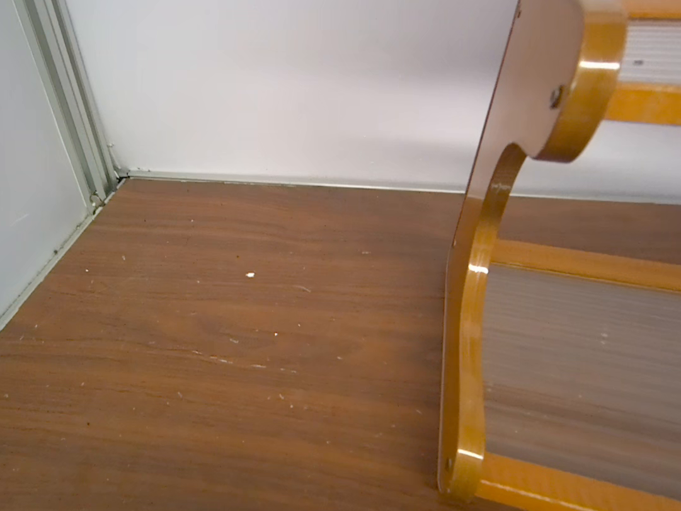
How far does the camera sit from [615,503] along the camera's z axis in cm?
18.6

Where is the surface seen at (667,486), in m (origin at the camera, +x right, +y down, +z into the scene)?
(0.149, 0.101, 0.211)

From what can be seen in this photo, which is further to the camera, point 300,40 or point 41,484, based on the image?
point 300,40

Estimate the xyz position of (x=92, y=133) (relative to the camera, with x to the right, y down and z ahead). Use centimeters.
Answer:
(-26.8, -12.2, 43.6)

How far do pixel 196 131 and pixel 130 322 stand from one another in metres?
0.239

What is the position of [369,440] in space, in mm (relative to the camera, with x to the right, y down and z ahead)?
(14, 94, 227)

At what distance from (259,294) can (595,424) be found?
21.5 centimetres

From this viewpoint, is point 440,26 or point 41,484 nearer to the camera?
point 41,484

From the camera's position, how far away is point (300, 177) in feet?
1.527

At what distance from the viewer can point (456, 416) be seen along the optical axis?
200 mm

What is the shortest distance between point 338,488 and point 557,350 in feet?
0.522

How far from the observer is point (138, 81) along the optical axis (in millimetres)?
430

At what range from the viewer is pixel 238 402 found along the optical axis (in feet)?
0.787

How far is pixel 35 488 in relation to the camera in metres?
0.191

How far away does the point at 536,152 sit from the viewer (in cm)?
15.4

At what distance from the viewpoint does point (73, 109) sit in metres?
0.414

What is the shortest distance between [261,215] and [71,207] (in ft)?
0.690

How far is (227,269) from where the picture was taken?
33.6 centimetres

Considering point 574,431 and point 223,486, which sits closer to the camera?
point 223,486

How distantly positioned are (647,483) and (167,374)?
25.6 cm

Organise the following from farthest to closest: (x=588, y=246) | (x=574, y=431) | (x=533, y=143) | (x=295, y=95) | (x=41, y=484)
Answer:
1. (x=295, y=95)
2. (x=588, y=246)
3. (x=574, y=431)
4. (x=41, y=484)
5. (x=533, y=143)

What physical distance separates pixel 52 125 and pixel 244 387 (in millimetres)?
327

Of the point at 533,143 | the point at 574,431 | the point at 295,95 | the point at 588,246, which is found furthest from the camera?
the point at 295,95
